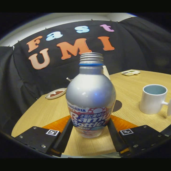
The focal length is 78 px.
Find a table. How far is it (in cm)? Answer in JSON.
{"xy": [135, 83], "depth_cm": 33.8}
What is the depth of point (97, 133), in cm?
11.7
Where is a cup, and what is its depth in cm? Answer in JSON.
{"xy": [153, 98], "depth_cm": 12.6}
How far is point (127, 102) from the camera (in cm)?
23.4
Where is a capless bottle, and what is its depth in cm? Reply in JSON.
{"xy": [90, 99], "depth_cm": 8.1}
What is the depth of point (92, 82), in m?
0.085
